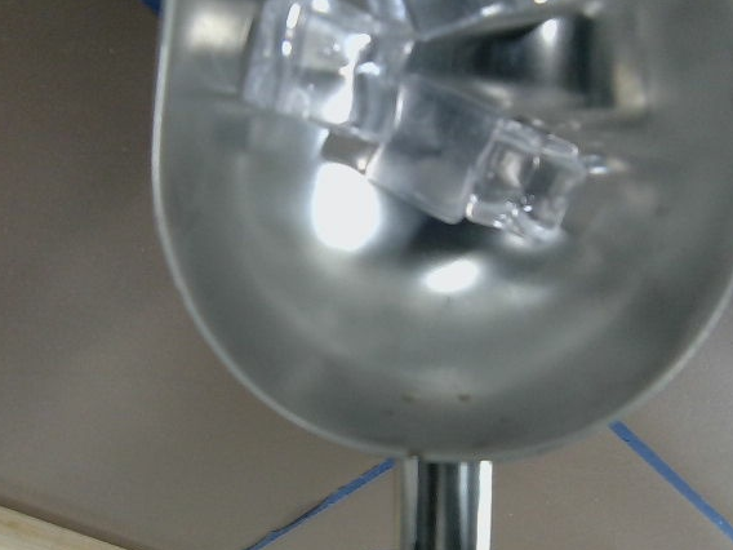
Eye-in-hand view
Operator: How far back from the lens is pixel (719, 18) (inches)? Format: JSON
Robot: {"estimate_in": 6.4}
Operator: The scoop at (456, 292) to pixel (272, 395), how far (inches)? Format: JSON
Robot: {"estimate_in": 2.4}
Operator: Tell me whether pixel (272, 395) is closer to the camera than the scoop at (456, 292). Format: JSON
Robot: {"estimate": true}
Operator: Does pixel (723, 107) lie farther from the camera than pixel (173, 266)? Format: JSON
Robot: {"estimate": false}
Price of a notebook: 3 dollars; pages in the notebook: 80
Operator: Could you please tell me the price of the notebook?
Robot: 3 dollars
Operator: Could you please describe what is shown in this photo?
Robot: A shiny metal scoop holding several clear, ice-like cubes fills most of the view, with its handle at the bottom. Beneath it is a brownish surface marked with thin blue lines.
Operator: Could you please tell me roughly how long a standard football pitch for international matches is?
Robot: It is roughly 100 to 110 metres long.
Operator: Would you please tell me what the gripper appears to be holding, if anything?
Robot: A metal scoop, by its handle
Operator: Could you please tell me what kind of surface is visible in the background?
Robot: It is a plain brownish surface with thin blue lines on it.
